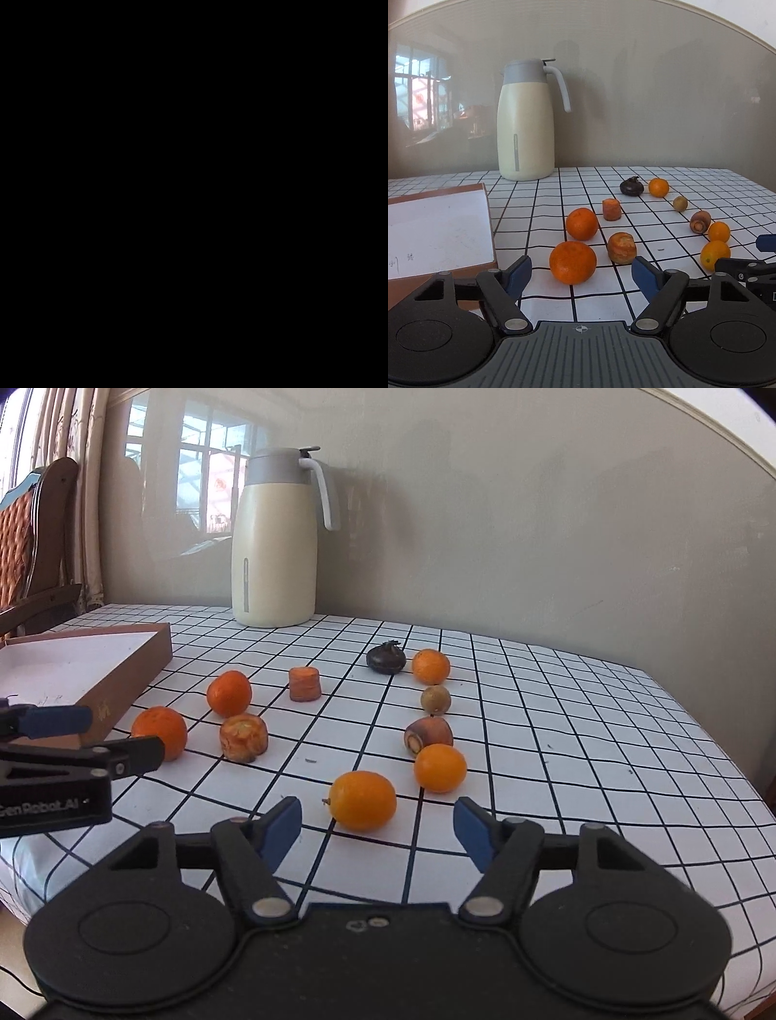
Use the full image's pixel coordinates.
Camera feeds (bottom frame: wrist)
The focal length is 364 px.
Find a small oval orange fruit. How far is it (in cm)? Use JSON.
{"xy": [362, 800], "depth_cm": 18.5}
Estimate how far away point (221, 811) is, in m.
0.198
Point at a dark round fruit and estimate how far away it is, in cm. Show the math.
Position in the image: (386, 658)
Opposite edges: (368, 666), (403, 652)
Apparent size = sqrt((403 - 368)^2 + (666 - 652)^2) = 38 px
Actual size ≈ 4.1 cm
Distance = focal length * actual size / apparent size = 364 * 4.1 / 38 = 39.3 cm
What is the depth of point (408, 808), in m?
0.217
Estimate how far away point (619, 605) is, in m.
0.513
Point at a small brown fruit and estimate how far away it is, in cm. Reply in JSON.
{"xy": [435, 699], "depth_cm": 31.0}
